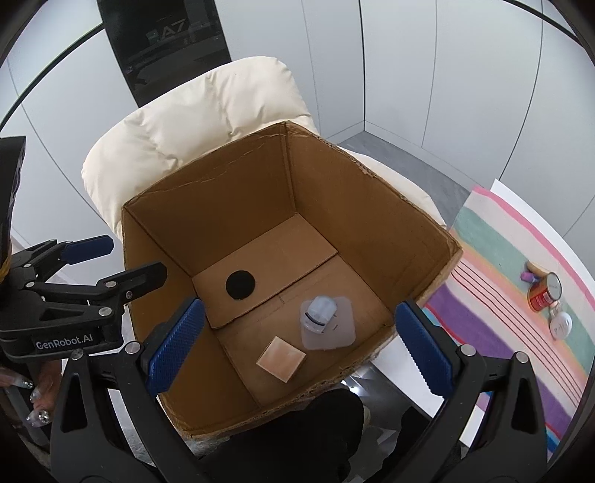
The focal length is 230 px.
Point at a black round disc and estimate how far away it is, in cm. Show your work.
Pixel: (240, 284)
Opposite edges: (228, 294), (252, 275)
Size in pixels = sqrt((252 - 228)^2 + (294 - 275)^2) = 31 px
Real size: about 5.4 cm
Distance = focal length * real size / size in pixels = 230 * 5.4 / 31 = 40.1 cm
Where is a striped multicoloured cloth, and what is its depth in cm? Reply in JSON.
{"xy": [482, 305], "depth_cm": 26.9}
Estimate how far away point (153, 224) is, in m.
0.29
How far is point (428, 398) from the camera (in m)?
0.22
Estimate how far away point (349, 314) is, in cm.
31.9
